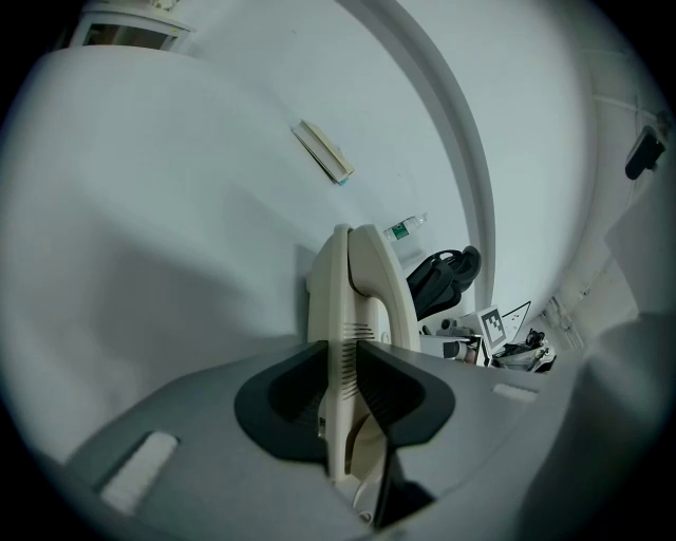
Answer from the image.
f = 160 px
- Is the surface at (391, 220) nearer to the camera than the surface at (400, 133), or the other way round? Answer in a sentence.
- Looking at the surface at (400, 133) and the surface at (391, 220), the camera sits closer to the surface at (400, 133).
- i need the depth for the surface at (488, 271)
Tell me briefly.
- The surface at (488, 271) is at a depth of 121.4 centimetres.
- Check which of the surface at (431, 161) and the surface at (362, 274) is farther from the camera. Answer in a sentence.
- Between the surface at (431, 161) and the surface at (362, 274), the more distant from the lens is the surface at (431, 161).
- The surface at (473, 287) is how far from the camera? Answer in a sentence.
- From where the picture was taken, the surface at (473, 287) is about 144.4 centimetres away.
